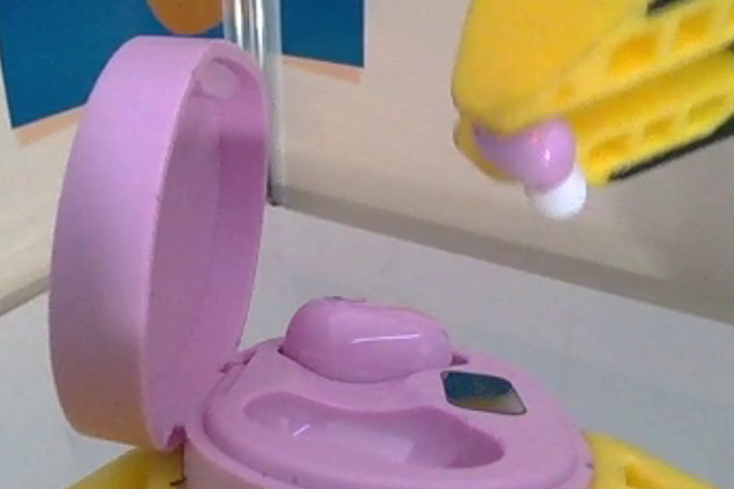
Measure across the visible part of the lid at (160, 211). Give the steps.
Real span ≈ 3.5 cm
Edge pixels: (127, 442), (186, 40)
Apparent span = √((186 - 127)² + (442 - 40)²) = 406 px
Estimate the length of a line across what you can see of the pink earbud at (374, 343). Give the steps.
Real span ≈ 1.9 cm
Edge pixels: (285, 334), (451, 352)
Apparent span = √((451 - 285)² + (352 - 334)²) = 167 px
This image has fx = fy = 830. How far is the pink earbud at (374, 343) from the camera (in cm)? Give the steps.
Depth = focal length · real span / apparent span = 830 · 1.9 / 167 = 9.4 cm
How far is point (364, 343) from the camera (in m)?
0.09
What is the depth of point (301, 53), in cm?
83.3
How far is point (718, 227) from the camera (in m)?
0.67
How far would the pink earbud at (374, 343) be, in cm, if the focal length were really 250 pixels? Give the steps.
Depth = focal length · real span / apparent span = 250 · 1.9 / 167 = 2.8 cm
